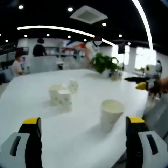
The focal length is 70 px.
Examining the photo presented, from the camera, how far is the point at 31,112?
246mm

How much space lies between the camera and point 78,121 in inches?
9.81

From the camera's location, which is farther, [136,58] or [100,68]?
[136,58]

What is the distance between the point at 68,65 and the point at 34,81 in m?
2.34

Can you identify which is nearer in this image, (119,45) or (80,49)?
(119,45)

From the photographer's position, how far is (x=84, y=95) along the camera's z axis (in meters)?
0.45

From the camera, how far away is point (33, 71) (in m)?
0.92

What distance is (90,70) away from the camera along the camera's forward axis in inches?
54.51

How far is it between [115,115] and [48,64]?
118.4cm

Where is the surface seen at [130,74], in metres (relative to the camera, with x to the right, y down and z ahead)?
(1.100, -0.234, 1.517)

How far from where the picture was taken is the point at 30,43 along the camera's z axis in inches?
133.04

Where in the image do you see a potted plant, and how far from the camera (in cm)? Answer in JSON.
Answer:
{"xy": [104, 63], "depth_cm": 78.9}

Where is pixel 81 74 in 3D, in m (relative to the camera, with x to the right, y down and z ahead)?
(-0.029, -0.122, 0.983)

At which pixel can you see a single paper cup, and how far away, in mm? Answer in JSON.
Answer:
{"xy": [112, 114], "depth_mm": 169}

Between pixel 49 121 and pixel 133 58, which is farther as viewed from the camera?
pixel 133 58

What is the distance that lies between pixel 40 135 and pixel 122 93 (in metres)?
0.56

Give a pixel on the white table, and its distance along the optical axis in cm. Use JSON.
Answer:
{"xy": [31, 101], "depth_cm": 31.6}

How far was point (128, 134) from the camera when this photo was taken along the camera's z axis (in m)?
0.06

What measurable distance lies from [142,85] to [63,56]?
545.5cm

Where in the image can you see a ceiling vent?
(88, 14)

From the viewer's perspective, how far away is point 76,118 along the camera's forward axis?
26.0 cm
